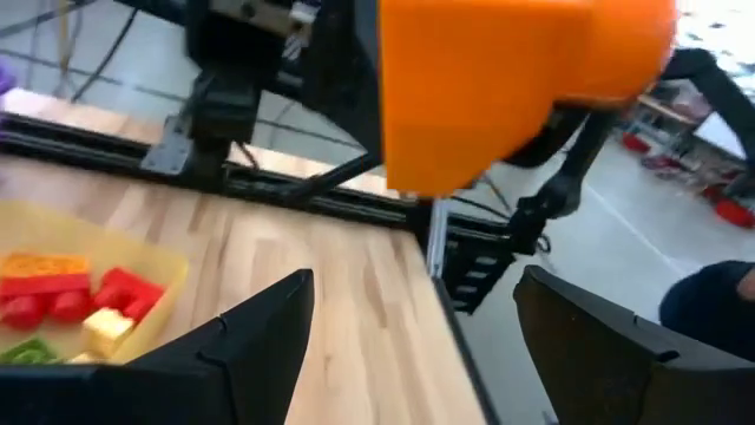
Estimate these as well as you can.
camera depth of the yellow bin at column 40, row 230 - 0.372 m
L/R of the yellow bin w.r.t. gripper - left
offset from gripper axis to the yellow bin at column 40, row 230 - left: 0.346 m, down: 0.085 m
